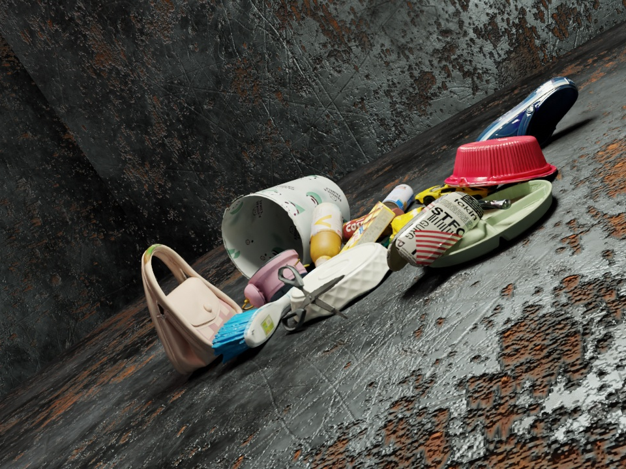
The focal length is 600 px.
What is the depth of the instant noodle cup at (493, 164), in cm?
103.5
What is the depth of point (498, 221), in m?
0.896
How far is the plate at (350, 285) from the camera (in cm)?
104.0
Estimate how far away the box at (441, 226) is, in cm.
87.5
